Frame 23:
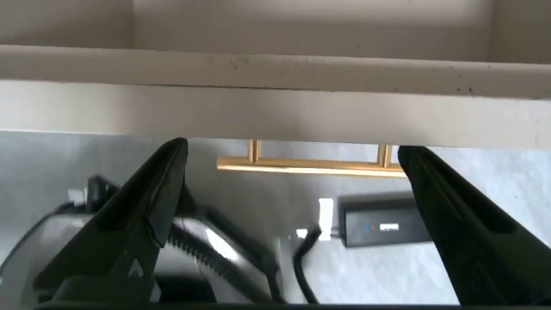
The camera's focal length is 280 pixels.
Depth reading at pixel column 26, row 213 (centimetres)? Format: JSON {"value_cm": 44.1}
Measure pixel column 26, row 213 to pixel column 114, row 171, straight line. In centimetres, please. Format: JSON {"value_cm": 16.0}
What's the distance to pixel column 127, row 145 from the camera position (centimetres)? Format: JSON {"value_cm": 42.1}
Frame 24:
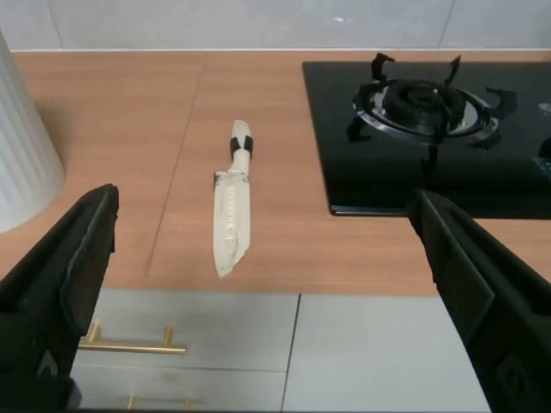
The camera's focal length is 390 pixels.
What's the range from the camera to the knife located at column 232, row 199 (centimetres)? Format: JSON {"value_cm": 44.5}
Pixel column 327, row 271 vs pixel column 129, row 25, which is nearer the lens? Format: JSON {"value": "pixel column 327, row 271"}
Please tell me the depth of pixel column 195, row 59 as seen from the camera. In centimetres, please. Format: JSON {"value_cm": 74.0}
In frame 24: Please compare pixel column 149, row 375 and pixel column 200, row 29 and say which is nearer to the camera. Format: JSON {"value": "pixel column 149, row 375"}
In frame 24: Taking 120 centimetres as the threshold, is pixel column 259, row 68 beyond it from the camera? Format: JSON {"value": false}
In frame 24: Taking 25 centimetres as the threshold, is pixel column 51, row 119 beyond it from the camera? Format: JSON {"value": true}
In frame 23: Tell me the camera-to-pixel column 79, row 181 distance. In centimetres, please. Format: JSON {"value_cm": 42.9}
